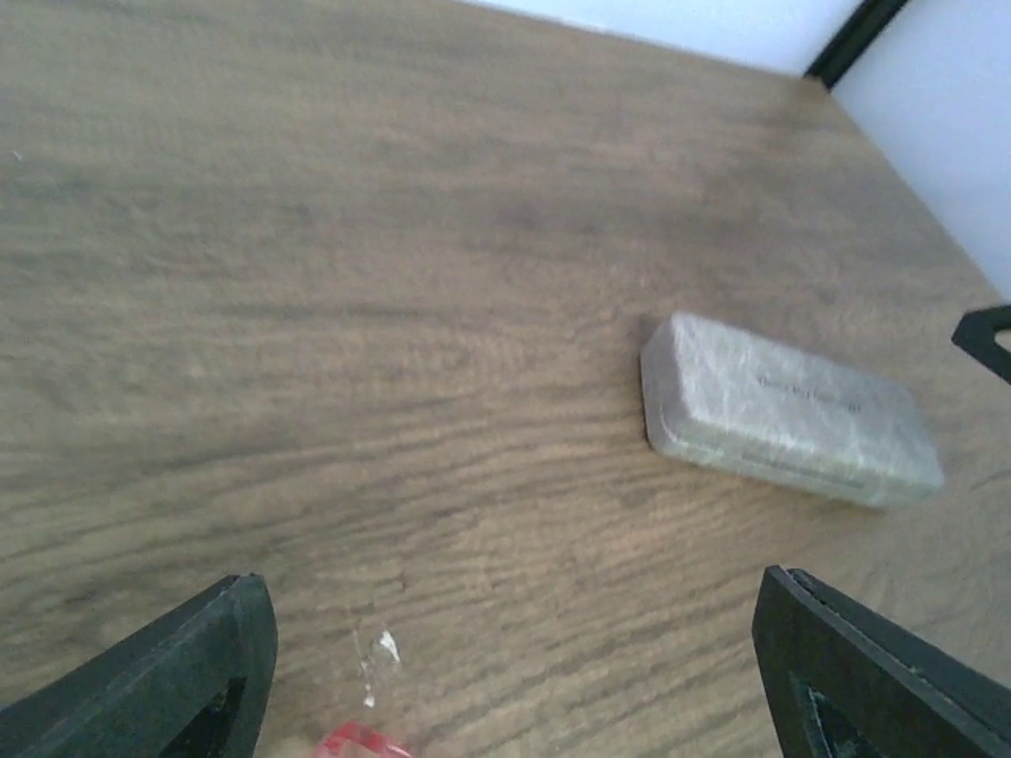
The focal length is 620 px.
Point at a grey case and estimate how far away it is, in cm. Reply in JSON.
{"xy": [738, 401], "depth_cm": 28.7}
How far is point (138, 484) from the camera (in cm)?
20.5
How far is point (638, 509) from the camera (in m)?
0.277
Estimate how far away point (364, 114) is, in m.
0.355
